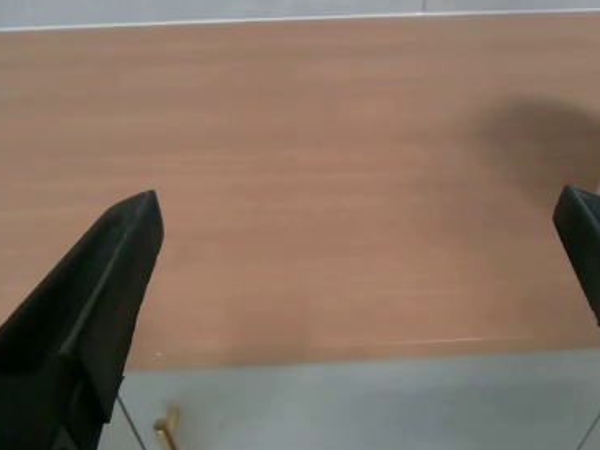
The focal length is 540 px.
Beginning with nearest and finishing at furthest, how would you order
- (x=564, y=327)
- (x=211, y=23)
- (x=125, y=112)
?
(x=564, y=327) → (x=125, y=112) → (x=211, y=23)

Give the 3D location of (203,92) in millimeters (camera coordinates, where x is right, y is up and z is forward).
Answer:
(-112, 155, 627)

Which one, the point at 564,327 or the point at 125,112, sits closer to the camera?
the point at 564,327

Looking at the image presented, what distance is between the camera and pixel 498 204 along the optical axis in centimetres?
45.3

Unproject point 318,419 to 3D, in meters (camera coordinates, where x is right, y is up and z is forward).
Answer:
(0.015, -0.153, 0.417)

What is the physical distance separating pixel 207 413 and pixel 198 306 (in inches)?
3.36

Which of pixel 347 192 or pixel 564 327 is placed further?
pixel 347 192

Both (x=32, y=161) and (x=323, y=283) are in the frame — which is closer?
(x=323, y=283)

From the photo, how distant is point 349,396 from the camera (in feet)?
1.286

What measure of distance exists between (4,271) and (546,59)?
2.170ft

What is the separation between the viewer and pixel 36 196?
0.482m

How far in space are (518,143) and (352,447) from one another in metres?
0.334

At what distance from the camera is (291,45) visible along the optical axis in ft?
2.413

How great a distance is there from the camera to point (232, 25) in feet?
2.608

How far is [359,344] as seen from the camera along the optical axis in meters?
0.346

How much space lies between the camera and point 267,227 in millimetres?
439

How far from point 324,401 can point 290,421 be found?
0.125 feet

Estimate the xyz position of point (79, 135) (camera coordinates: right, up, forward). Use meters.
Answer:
(-0.228, 0.094, 0.562)

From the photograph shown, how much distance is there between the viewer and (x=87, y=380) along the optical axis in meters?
0.087

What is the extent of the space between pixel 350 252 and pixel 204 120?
25.4cm

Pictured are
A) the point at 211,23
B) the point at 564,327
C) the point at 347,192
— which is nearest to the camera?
the point at 564,327

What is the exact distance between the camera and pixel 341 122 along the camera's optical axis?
1.855 ft

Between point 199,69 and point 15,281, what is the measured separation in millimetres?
378
